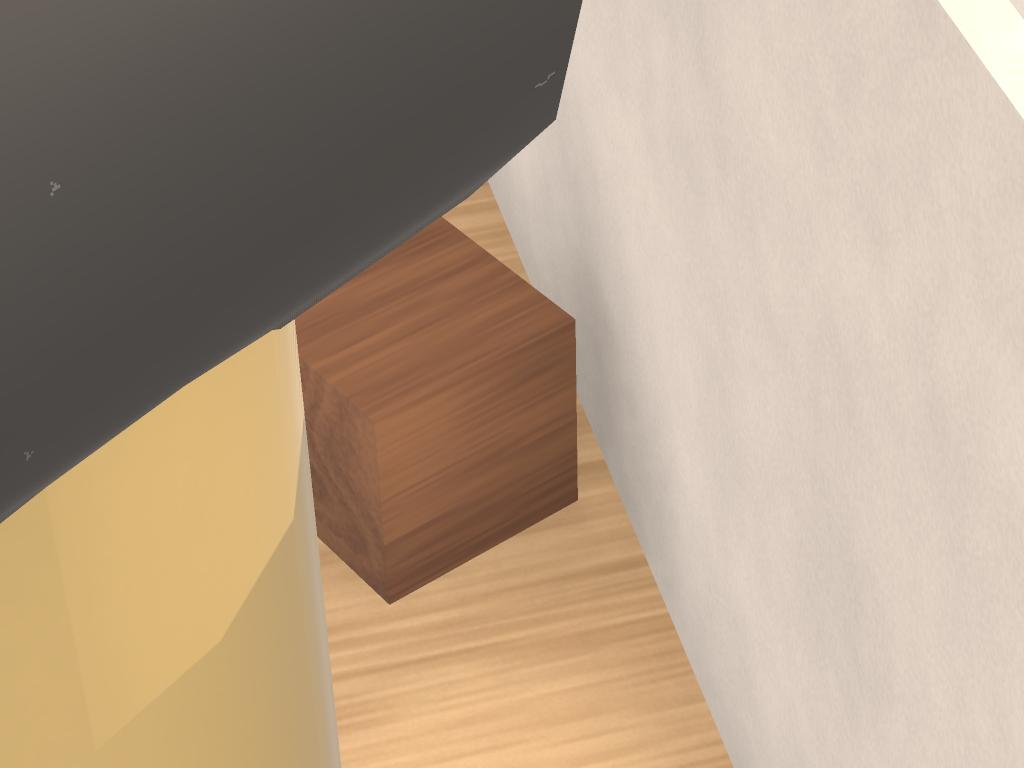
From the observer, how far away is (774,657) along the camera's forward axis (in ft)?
1.198

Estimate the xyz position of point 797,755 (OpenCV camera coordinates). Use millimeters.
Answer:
(40, 53, 362)

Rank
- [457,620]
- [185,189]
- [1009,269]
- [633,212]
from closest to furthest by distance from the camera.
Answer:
[185,189] → [1009,269] → [633,212] → [457,620]

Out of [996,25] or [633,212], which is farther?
[633,212]

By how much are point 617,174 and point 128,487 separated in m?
0.201

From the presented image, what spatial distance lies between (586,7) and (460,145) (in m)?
0.192

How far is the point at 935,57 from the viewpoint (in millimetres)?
259

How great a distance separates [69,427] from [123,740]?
48mm

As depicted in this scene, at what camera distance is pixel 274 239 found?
0.205 meters

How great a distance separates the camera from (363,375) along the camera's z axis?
1.359ft

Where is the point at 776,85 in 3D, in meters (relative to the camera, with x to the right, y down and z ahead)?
(0.033, -0.037, 0.315)

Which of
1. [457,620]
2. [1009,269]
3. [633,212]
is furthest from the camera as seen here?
[457,620]

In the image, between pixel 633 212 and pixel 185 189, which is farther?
pixel 633 212

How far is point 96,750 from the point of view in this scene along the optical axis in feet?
0.766

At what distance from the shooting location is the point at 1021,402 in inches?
9.94

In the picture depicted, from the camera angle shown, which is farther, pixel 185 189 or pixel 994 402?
pixel 994 402

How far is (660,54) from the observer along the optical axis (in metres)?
0.368

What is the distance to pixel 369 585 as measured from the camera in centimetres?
43.5

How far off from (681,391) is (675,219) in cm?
3.0

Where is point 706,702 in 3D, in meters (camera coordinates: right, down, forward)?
(0.031, 0.051, 0.413)

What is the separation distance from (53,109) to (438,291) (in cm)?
25.0

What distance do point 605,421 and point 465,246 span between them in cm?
4.1

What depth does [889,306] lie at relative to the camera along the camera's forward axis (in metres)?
0.287
